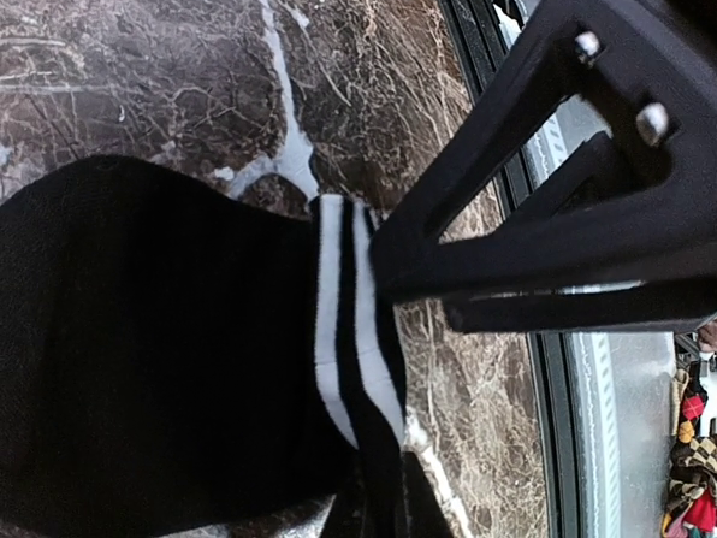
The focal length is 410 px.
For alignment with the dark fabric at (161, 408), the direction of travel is left.
